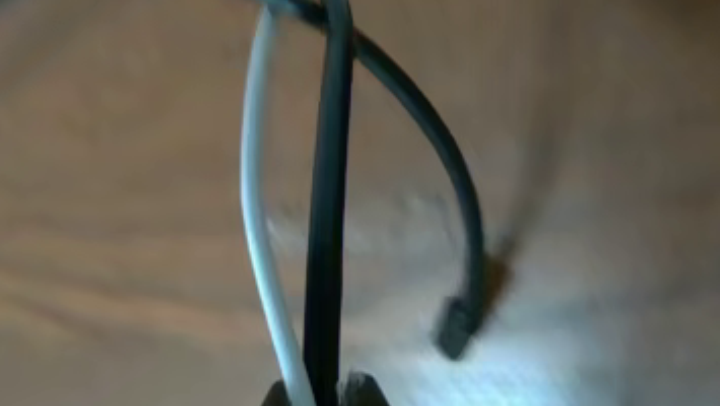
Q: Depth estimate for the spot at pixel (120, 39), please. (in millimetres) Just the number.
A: 249
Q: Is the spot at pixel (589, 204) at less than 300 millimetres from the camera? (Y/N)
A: Y
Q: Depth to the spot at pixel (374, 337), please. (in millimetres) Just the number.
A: 214
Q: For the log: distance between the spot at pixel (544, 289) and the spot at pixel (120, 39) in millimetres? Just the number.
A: 179
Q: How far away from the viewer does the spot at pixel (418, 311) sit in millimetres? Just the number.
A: 205
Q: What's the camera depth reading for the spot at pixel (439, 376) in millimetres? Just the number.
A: 205
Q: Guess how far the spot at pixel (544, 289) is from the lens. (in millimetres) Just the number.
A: 186
